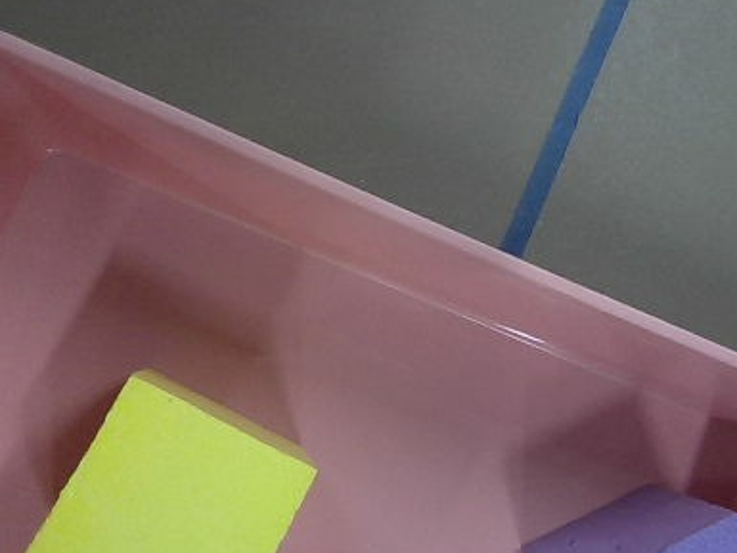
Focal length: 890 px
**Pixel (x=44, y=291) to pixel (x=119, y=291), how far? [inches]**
Roughly 1 inch

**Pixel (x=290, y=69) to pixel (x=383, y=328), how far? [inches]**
Roughly 4 inches

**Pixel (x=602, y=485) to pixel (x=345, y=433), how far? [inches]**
Roughly 4 inches

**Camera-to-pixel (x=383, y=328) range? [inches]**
Roughly 13 inches

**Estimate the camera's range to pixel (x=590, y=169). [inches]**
Roughly 14 inches

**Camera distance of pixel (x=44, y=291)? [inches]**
Roughly 13 inches

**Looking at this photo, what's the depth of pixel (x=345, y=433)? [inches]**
Roughly 13 inches

